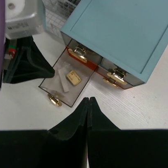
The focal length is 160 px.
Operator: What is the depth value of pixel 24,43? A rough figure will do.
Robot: Approx. 20 centimeters
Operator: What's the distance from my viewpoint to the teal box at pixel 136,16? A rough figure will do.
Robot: Approx. 27 centimeters
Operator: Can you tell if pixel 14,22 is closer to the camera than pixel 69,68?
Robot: Yes
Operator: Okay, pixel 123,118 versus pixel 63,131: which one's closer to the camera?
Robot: Pixel 63,131
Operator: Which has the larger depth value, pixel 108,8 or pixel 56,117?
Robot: Pixel 56,117
